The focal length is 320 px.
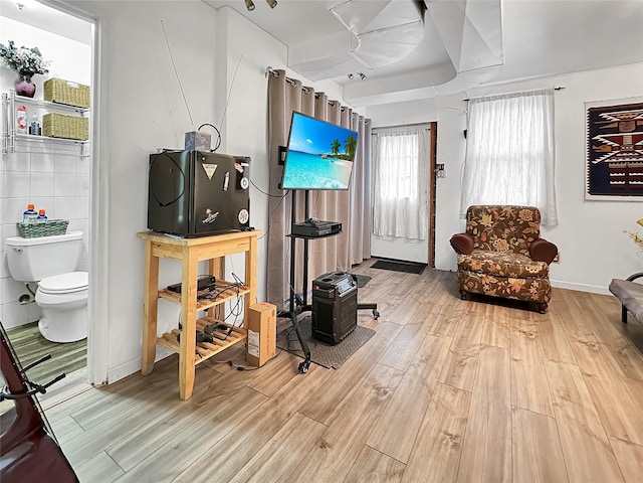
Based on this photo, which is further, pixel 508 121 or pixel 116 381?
pixel 508 121

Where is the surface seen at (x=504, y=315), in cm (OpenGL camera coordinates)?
(170, -68, -300)

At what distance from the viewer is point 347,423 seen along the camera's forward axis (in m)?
1.58

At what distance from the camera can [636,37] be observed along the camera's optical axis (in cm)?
281

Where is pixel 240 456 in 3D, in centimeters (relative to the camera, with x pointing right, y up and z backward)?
(-34, -91, -137)

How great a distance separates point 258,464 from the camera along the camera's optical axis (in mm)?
1329

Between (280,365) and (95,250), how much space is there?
1278mm

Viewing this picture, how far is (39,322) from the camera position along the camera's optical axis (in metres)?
2.46

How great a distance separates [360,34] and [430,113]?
9.11ft

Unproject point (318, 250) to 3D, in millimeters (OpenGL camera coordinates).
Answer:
(-28, -94, -3564)

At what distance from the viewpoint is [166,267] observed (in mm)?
2098

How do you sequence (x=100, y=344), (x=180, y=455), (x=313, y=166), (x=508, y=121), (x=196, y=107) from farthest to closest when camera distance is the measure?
1. (x=508, y=121)
2. (x=313, y=166)
3. (x=196, y=107)
4. (x=100, y=344)
5. (x=180, y=455)

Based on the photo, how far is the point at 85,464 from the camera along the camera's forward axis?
131 centimetres

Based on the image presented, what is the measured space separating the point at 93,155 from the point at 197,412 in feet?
4.81

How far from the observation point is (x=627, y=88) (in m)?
3.38

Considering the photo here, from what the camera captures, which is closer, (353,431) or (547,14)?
(353,431)

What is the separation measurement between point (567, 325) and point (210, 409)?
2.89m

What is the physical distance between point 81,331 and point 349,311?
198cm

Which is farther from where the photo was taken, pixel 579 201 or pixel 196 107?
pixel 579 201

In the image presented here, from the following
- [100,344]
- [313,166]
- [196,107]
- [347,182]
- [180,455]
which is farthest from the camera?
[347,182]

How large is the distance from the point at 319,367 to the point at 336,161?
176cm

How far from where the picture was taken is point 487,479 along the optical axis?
1.27m

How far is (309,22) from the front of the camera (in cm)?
260
